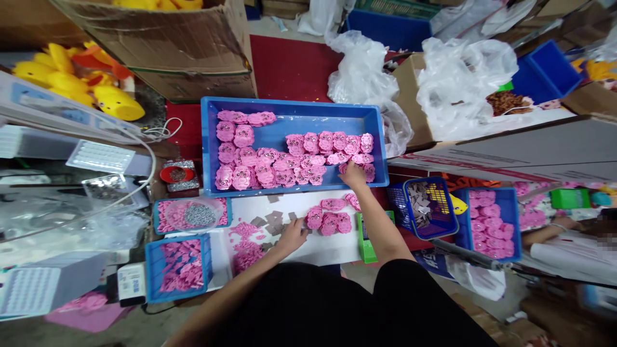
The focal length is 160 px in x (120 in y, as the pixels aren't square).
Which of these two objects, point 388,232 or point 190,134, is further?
point 190,134

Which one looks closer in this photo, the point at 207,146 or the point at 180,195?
the point at 207,146

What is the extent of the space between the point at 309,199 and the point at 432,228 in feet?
1.59

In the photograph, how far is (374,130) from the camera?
600 millimetres

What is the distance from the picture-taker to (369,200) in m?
0.45

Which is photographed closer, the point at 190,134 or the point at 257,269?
the point at 257,269

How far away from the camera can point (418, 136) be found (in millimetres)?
576

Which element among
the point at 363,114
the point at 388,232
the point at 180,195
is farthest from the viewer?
the point at 363,114

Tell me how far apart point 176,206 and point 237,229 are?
0.689 feet

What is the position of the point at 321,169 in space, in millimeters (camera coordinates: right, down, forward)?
(34, -19, 581)

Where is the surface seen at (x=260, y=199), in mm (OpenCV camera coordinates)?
(-189, 123, 567)

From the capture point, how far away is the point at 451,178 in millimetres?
740

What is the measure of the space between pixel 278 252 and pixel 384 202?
1.611 feet

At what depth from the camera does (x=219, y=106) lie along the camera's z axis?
516 millimetres

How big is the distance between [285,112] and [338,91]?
0.784ft

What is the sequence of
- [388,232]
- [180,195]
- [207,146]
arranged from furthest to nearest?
1. [180,195]
2. [207,146]
3. [388,232]

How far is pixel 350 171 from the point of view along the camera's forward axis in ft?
1.73

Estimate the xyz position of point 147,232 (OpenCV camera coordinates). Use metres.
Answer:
(-0.522, 0.248, 0.493)

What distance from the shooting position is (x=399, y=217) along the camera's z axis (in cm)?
61.9

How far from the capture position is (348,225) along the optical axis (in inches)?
22.90

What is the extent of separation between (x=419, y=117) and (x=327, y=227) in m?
0.62

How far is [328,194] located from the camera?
62.3 centimetres

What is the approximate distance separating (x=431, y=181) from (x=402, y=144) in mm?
214
